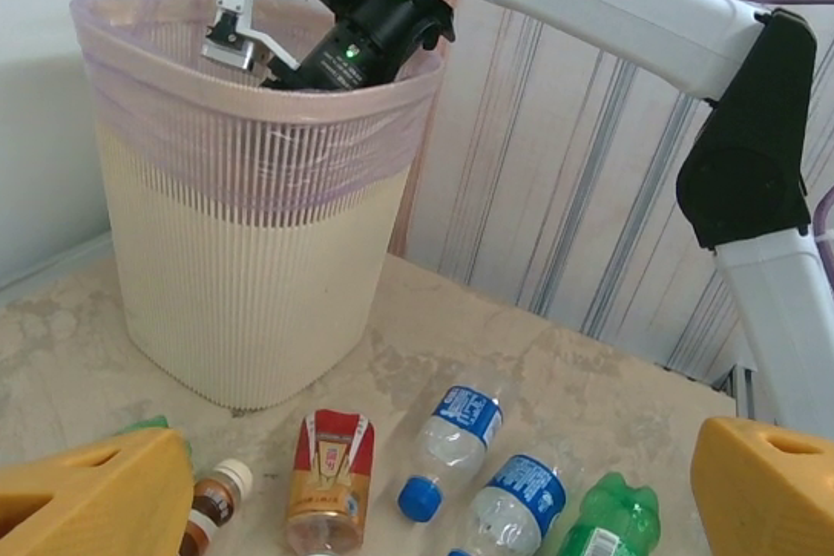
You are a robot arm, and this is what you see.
quick check: the bin at (255, 196) left or right of the tool tip
(A) left
(B) right
Answer: A
In this wrist-cam shot, is the blue label at (523, 478) on the left or the right side of the fingers?
(A) right
(B) left
Answer: A
For alignment with the blue label at (523, 478), how much vertical motion in the tool frame does the gripper need?
(A) down 297 mm
(B) up 297 mm
Answer: A
Measured only along the gripper's pointing direction, how far away from the fingertips is the blue label at (523, 478)?
(A) 117 mm
(B) 256 mm
Answer: B
